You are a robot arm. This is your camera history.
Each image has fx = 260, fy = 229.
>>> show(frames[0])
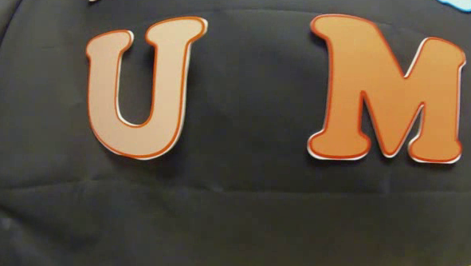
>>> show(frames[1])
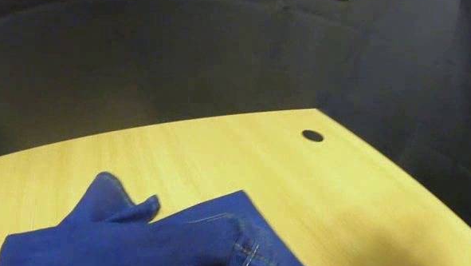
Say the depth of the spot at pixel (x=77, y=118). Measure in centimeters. 44.1
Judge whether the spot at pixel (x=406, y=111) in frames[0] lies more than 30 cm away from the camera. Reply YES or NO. YES
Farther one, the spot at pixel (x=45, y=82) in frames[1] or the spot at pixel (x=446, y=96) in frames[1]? spot at pixel (x=446, y=96) in frames[1]
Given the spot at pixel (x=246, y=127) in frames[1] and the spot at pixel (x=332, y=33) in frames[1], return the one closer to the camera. spot at pixel (x=332, y=33) in frames[1]
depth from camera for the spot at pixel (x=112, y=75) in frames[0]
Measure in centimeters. 49.3
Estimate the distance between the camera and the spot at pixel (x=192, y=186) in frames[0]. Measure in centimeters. 48.9
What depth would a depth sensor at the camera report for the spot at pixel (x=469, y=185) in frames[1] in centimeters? 53.9
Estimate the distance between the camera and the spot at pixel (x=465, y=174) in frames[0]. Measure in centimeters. 39.8
